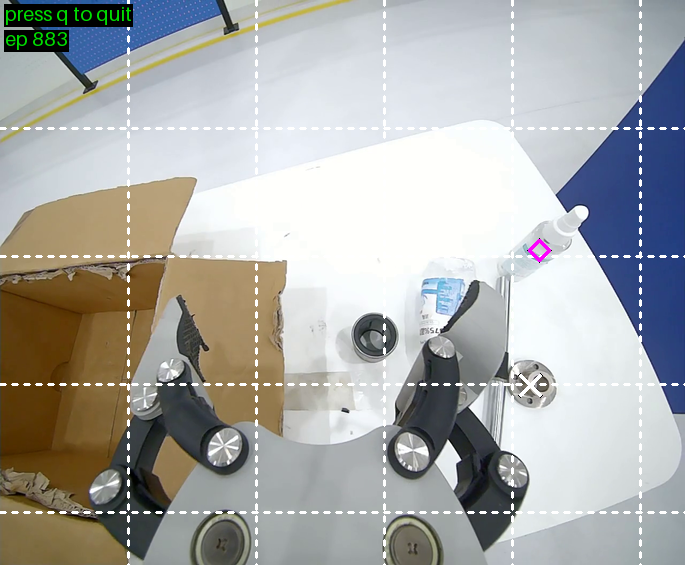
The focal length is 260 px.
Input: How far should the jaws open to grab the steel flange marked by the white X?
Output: Maybe 2.1 inches.
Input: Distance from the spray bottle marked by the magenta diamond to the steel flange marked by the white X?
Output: Around 6.3 inches, point to point.
